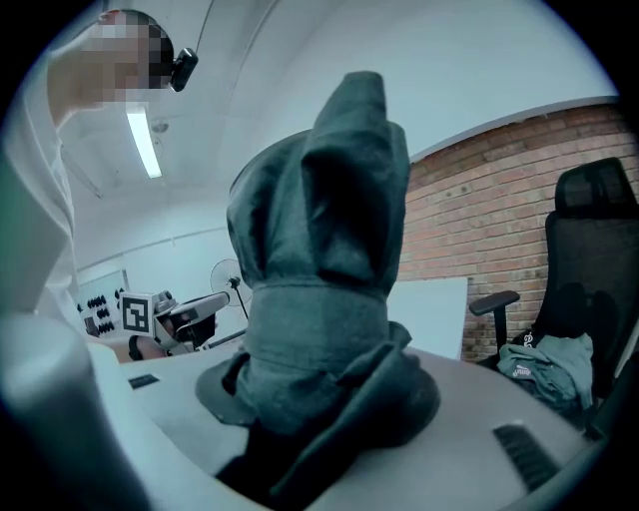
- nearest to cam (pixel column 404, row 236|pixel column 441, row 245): Pixel column 441, row 245.
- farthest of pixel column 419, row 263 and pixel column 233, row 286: Pixel column 233, row 286.
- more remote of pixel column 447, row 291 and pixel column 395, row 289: Pixel column 395, row 289.
